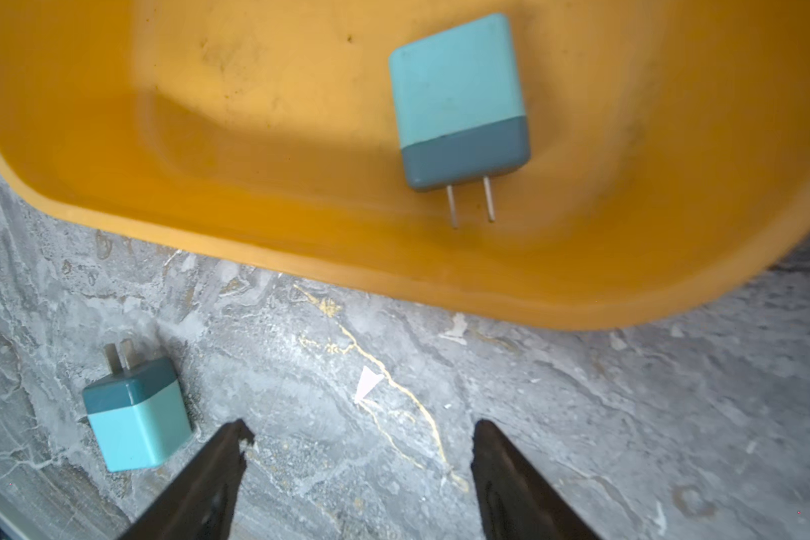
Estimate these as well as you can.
In the wrist view, the vertical jog that puts the tool tip in line with the oblong yellow plastic tub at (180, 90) is 3.1 in up.
Distance from the claw tips to the teal plug at (133, 402) is estimated at 5.3 in.
Measured along the approach axis, the fingertips are short of the oblong yellow plastic tub by 4.8 in.
